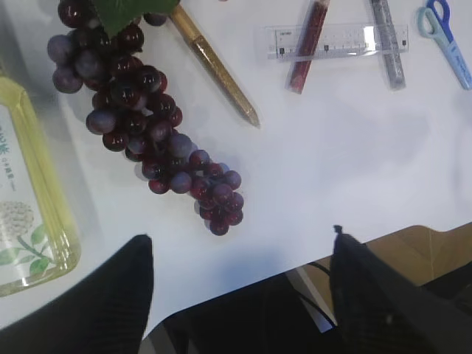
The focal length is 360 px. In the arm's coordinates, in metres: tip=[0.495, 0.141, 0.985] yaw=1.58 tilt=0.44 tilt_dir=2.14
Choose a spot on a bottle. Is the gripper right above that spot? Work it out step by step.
Bottle: at (40, 246)
Where the gripper would land: (156, 175)
Offset right in the image ≈ -0.079 m
Offset up in the image ≈ -0.040 m
Image right, in the arm's axes = (cos(yaw), sin(yaw)) = (cos(1.58), sin(1.58)) = (-0.009, 1.000)
Image up, in the arm's axes = (-sin(yaw), cos(yaw)) = (-1.000, -0.009)
Move = offset right * image right + offset up * image up = -0.079 * (-0.009, 1.000) + (-0.040) * (-1.000, -0.009) = (0.041, -0.079) m
New position = tip + move = (0.495, 0.141) + (0.041, -0.079) = (0.536, 0.062) m
Distance to move = sqrt(0.041^2 + (-0.079)^2) = 0.089 m
Lined up (within 0.02 m)? 0.089 >= 0.02, so no
